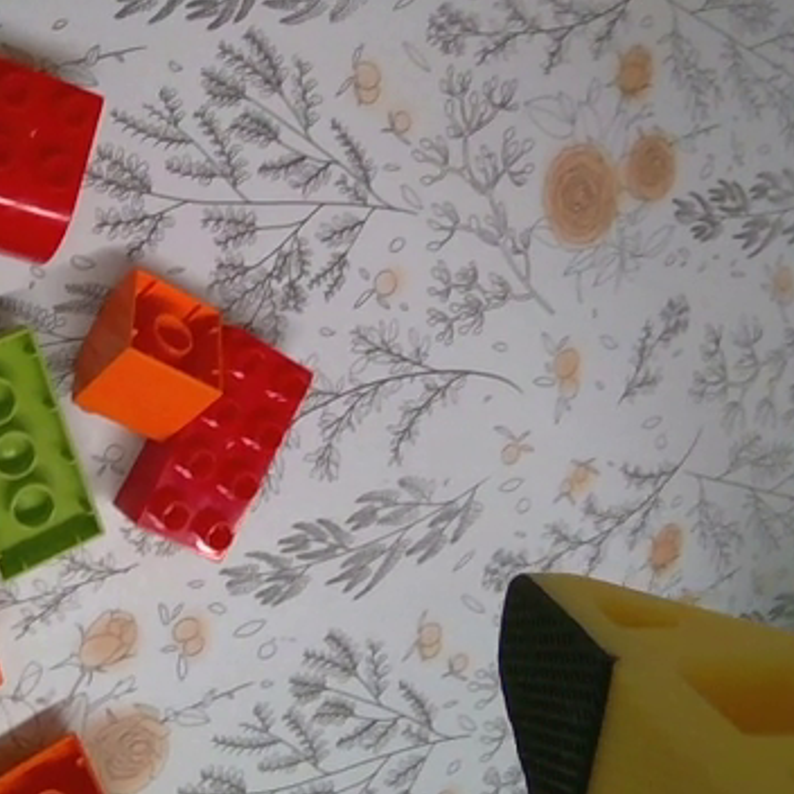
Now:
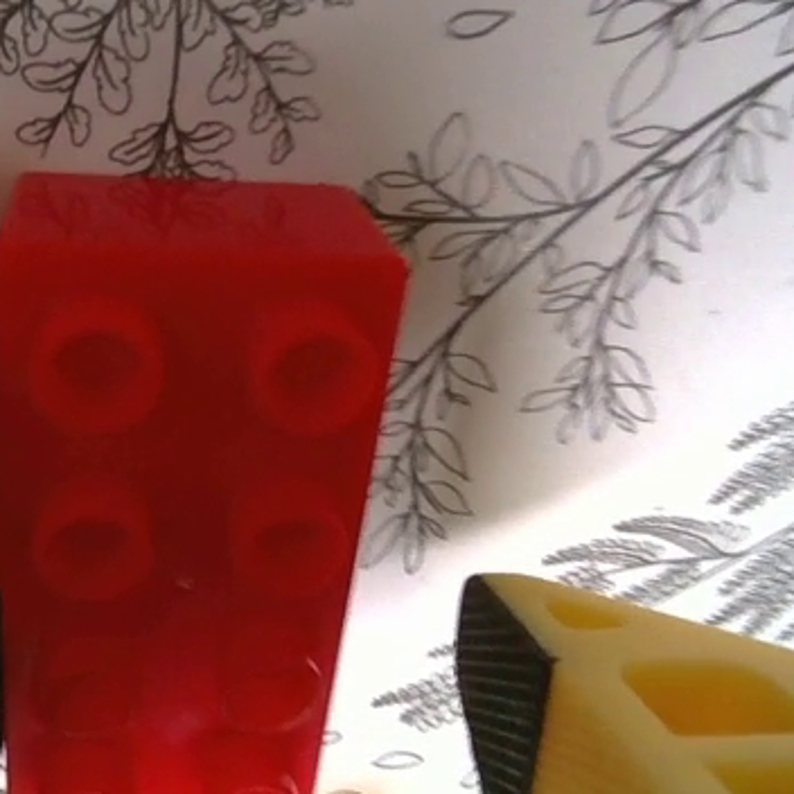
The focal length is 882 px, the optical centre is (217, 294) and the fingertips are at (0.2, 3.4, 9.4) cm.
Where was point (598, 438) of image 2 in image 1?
[320, 480]
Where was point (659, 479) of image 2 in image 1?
[333, 505]
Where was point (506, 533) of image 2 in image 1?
[285, 508]
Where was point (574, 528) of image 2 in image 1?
[304, 514]
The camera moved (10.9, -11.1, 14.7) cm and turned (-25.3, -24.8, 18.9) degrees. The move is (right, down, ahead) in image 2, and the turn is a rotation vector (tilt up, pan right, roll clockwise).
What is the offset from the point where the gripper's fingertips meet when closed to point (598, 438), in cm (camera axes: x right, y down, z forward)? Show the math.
Match in image 1: (320, 480)
Lens distortion: small
Without the rotation = (320, 480) rotated by (25.3, 24.8, -18.9) degrees = (759, -44)
Disparity in y = -44 - 438 = -482 px
Pixels from centre = -44 - 294 = -338 px
Depth = (focal length * move down - pixels from centre * move ahead) / disparity = (882 * (-11.1) - (-338) * 14.7) / (-482) = (-9790.2 - (-4968.6)) / (-482) = -4821.6 / (-482) = 10.0 cm
Right of the camera = (x - centre x) * depth / focal length = (598 - 217) * 10.0 / 882 = 4.3 cm
Down from the camera = (y - centre y) * depth / focal length = (438 - 294) * 10.0 / 882 = 1.6 cm
Offset = (right, down, depth) - fingertips = (4.3, 1.6, 10.0) - (0.2, 3.4, 9.4) = (4.1, -1.8, 0.6) cm
If I closed now, would that point be between the fingertips? maybe
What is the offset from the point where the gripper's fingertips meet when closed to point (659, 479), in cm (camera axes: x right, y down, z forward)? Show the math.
Match in image 1: (333, 505)
Lens distortion: small
Without the rotation = (333, 505) rotated by (25.3, 24.8, -18.9) degrees = (782, -21)
Disparity in y = -21 - 479 = -500 px
Pixels from centre = -21 - 294 = -315 px
Depth = (focal length * move down - pixels from centre * move ahead) / disparity = (882 * (-11.1) - (-315) * 14.7) / (-500) = (-9790.2 - (-4630.5)) / (-500) = -5159.7 / (-500) = 10.3 cm
Right of the camera = (x - centre x) * depth / focal length = (659 - 217) * 10.3 / 882 = 5.2 cm
Down from the camera = (y - centre y) * depth / focal length = (479 - 294) * 10.3 / 882 = 2.2 cm
Offset = (right, down, depth) - fingertips = (5.2, 2.2, 10.3) - (0.2, 3.4, 9.4) = (5.0, -1.2, 0.9) cm
If I closed now, would that point be between the fingertips? no
